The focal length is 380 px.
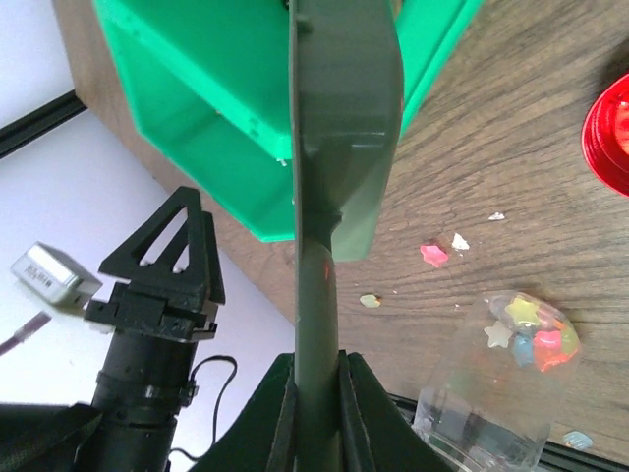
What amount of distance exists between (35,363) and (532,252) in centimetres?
71.4

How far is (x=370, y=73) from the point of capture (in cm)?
7.8

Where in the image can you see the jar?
[491, 392]

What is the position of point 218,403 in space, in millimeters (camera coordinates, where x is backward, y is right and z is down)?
(-689, -170, 303)

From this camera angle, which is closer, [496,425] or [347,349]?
[496,425]

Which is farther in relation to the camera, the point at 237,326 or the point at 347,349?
the point at 237,326

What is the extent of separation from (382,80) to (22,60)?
0.67 meters

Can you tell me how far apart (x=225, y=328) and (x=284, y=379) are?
0.70m

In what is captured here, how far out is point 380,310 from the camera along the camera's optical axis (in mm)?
434

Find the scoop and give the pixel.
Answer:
[345,128]

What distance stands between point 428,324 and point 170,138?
296 mm

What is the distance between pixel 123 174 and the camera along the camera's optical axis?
71.6 cm

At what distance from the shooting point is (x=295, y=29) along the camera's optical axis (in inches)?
3.06

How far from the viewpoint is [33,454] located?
19.8 cm

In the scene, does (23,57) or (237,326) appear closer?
(23,57)

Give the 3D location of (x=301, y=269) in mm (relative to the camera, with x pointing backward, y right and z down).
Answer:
(-91, -3, 8)

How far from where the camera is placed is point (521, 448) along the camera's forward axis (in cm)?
21.9

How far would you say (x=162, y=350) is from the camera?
24.3 cm

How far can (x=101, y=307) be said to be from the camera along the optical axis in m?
0.23
